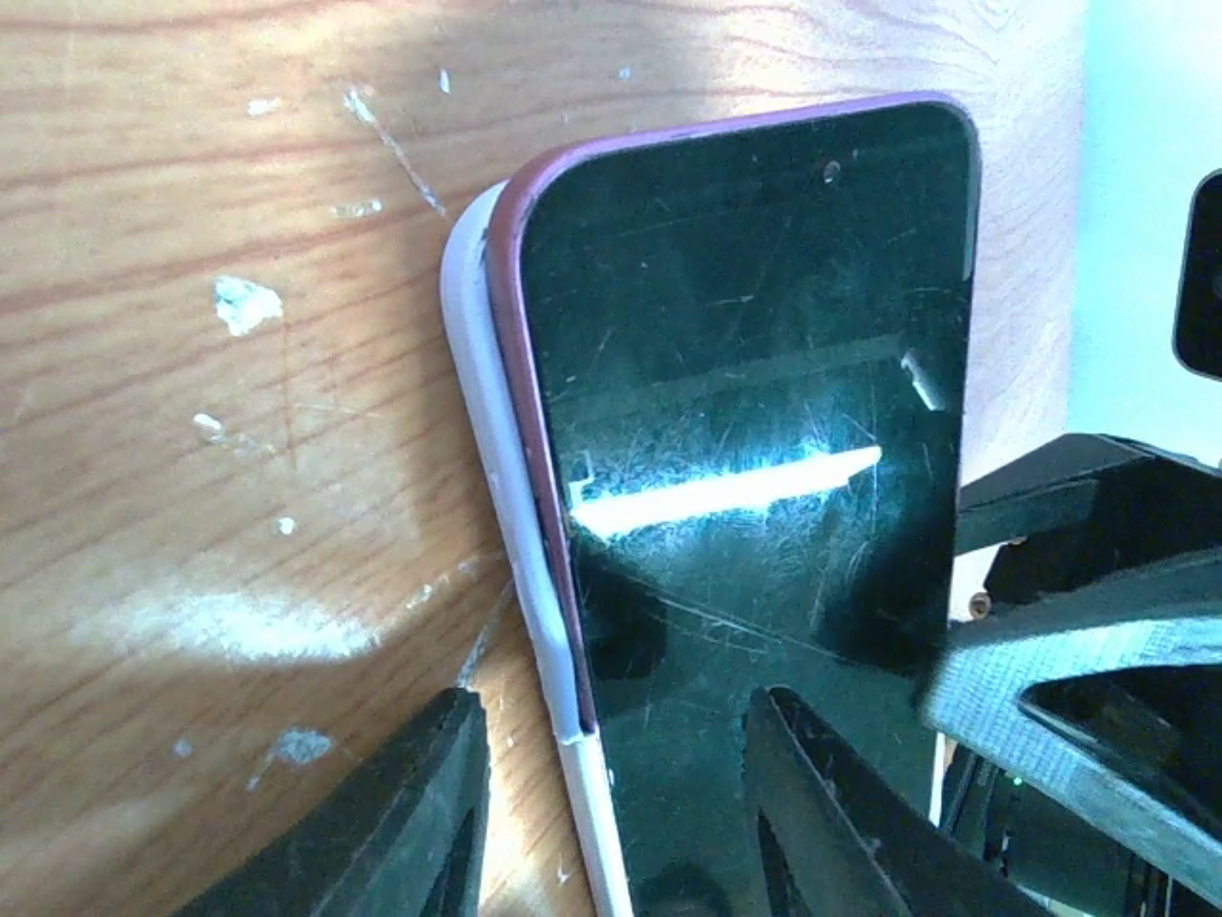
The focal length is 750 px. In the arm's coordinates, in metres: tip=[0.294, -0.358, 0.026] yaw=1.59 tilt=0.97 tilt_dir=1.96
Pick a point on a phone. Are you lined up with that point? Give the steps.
Phone: at (732, 300)
Going straight down, the gripper lands at: (579, 721)
Offset right in the image: about 0.009 m
Offset up in the image: about 0.054 m
Image right, in the arm's axes = (cos(yaw), sin(yaw)) = (cos(1.59), sin(1.59)) = (-0.019, 1.000)
Image up, in the arm's axes = (-sin(yaw), cos(yaw)) = (-1.000, -0.019)
Move = offset right * image right + offset up * image up = 0.009 * (-0.019, 1.000) + 0.054 * (-1.000, -0.019) = (-0.054, 0.008) m
New position = tip + move = (0.294, -0.358) + (-0.054, 0.008) = (0.240, -0.350) m
Length of the move = sqrt((-0.054)^2 + 0.008^2) = 0.055 m
Lined up (within 0.02 m)? 0.055 >= 0.02, so no
